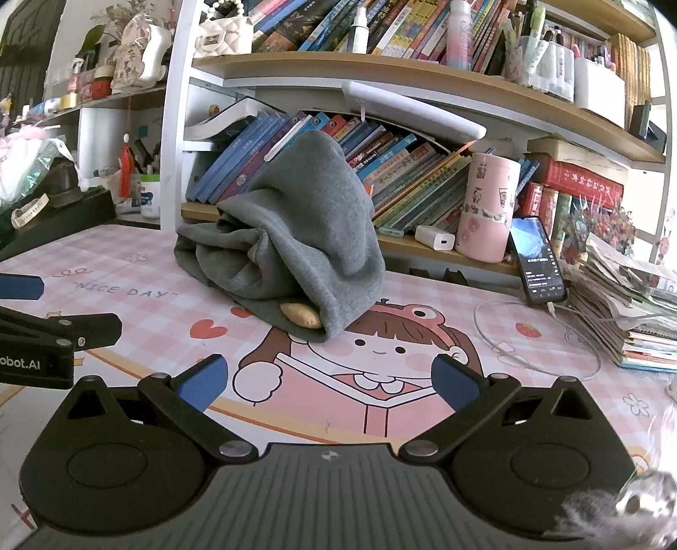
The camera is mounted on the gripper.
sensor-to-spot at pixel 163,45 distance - 0.428 metres
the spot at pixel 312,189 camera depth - 0.326 metres
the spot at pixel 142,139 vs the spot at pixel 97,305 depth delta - 0.533 metres
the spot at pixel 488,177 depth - 0.402 metres
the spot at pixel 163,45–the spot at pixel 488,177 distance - 0.643 metres
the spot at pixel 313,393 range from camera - 0.210 metres
